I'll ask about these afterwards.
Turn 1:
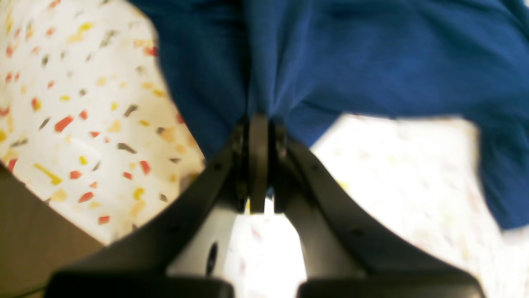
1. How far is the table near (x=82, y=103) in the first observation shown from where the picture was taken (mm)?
Approximately 207 millimeters
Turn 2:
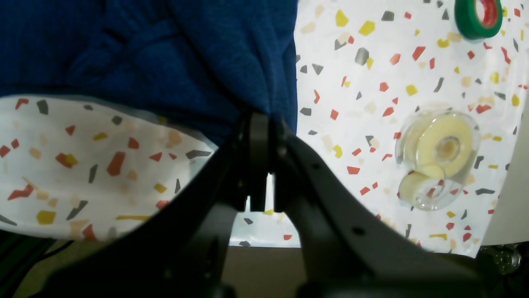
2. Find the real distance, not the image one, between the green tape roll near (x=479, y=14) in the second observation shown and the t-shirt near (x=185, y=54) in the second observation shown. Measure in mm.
Approximately 263 millimeters
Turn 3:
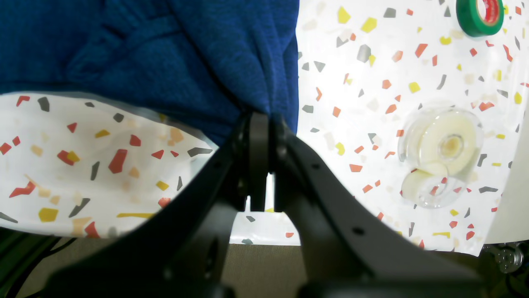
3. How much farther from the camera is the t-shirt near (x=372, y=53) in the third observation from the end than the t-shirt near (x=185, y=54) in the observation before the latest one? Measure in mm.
37 millimeters
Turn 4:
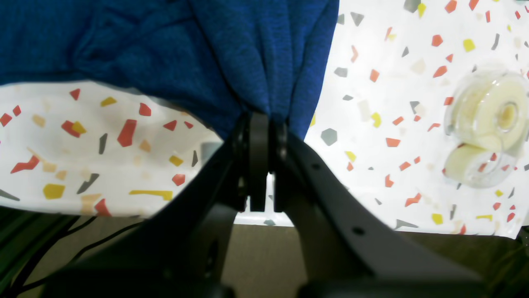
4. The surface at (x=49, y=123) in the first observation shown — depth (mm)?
Approximately 207 millimeters
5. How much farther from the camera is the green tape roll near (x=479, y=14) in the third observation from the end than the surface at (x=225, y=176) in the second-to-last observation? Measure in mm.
127 millimeters
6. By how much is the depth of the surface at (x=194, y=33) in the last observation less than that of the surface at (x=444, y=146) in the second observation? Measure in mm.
90 millimeters
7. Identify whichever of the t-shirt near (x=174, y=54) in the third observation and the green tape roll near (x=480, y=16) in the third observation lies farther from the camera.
The green tape roll
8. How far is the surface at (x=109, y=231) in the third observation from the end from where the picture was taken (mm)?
Approximately 177 millimeters
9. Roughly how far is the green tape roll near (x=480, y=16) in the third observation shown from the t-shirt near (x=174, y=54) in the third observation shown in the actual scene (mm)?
Approximately 266 millimeters
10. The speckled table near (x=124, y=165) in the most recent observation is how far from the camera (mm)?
Approximately 164 millimeters
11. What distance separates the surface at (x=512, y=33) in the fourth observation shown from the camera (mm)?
Approximately 181 millimeters
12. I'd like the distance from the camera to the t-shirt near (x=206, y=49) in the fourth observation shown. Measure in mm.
Approximately 136 millimeters
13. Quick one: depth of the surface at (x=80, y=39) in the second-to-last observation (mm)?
Approximately 139 millimeters
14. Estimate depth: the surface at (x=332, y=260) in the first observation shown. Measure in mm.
Approximately 59 millimeters
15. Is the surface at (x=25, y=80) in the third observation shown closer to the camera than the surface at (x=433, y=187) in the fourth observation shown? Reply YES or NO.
YES
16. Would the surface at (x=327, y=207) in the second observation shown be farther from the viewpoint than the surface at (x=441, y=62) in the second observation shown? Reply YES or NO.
NO
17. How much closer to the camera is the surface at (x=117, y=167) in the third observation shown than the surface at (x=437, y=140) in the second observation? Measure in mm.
41 millimeters
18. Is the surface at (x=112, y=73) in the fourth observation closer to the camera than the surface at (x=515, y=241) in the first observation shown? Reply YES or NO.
YES
